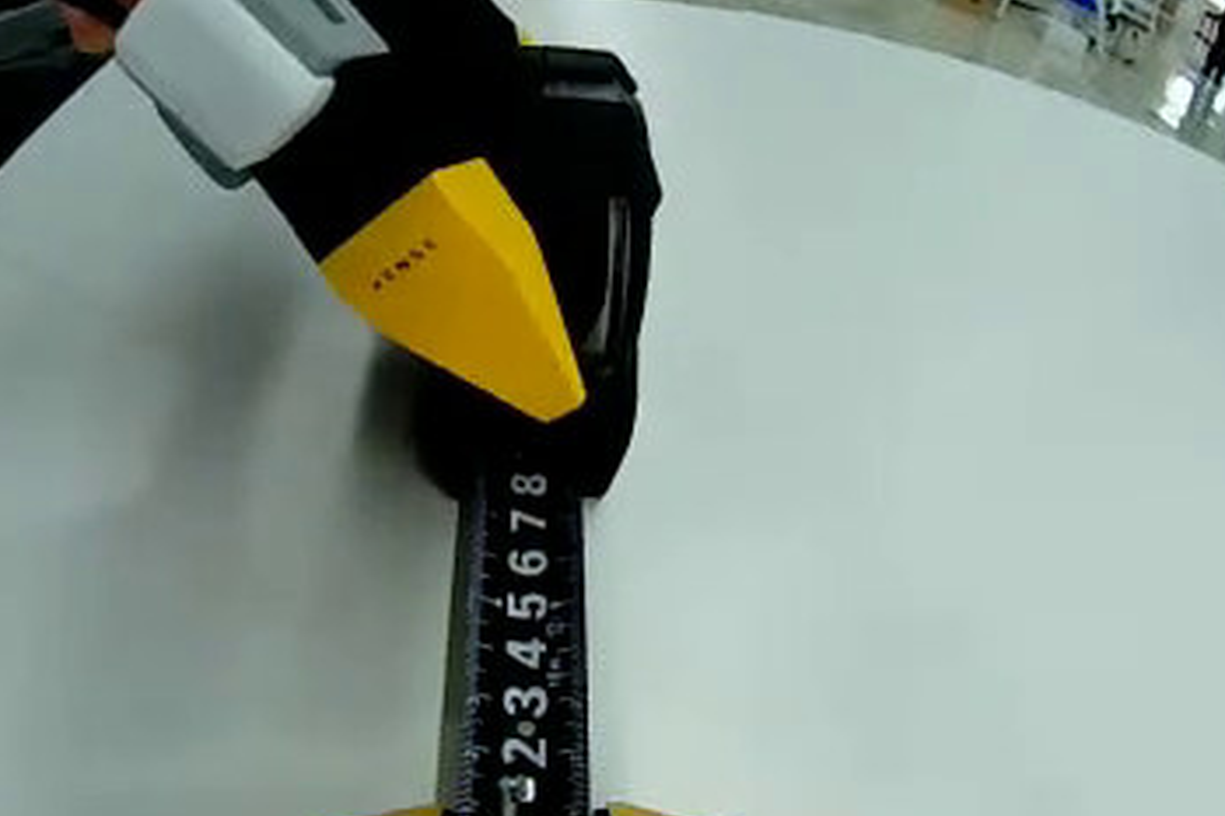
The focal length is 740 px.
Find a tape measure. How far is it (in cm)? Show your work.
Pixel: (516, 607)
Endpoints: (456, 663), (586, 663)
Size in the image = 586 − 456 = 130 px
Physical size ≈ 2.3 cm
Depth = focal length × physical size ÷ size in the image = 740 × 2.3 ÷ 130 = 13.1 cm
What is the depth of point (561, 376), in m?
0.124
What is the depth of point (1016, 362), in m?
0.198
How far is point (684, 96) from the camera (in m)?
0.320
